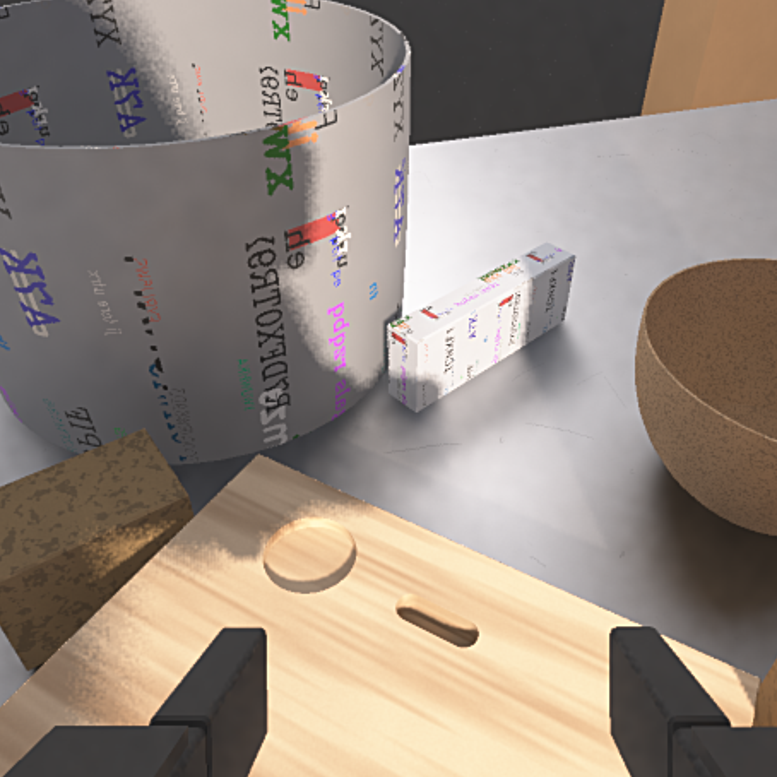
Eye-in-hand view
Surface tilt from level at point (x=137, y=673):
0 deg
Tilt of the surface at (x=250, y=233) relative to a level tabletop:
90 deg
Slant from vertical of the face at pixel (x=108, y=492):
90 deg
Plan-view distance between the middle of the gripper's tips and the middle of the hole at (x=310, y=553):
7.6cm
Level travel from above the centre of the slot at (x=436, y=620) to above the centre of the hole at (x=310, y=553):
4.3cm
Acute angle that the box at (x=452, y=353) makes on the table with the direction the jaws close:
44 deg
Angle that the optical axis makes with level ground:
40 deg
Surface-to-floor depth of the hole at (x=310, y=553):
0.5cm
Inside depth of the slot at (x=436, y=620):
1.0cm
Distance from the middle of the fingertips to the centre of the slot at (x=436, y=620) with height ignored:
4.5cm
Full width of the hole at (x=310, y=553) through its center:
2.8cm
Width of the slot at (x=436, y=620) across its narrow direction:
0.9cm
